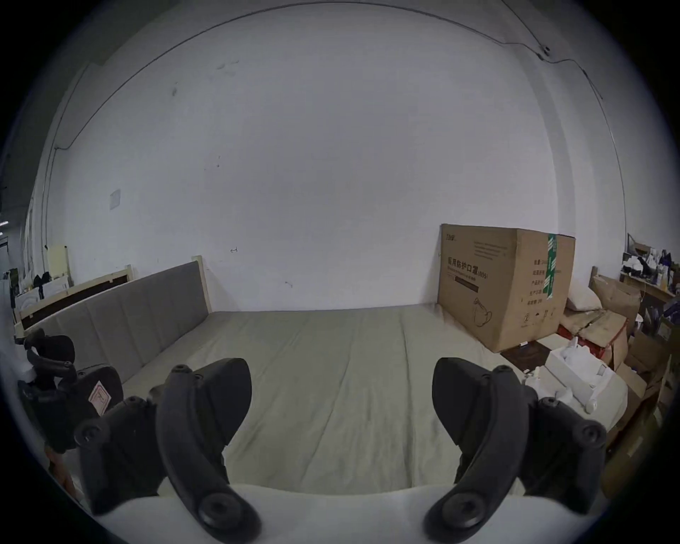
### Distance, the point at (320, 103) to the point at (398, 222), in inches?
Approx. 33.7 in.

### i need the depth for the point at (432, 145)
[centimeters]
Approx. 96.9 cm.

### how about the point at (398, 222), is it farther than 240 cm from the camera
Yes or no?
No.

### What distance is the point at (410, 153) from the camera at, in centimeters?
Approx. 98.7 cm.

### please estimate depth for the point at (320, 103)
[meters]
Approx. 0.907 m.

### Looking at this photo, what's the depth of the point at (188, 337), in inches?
Approx. 32.1 in.

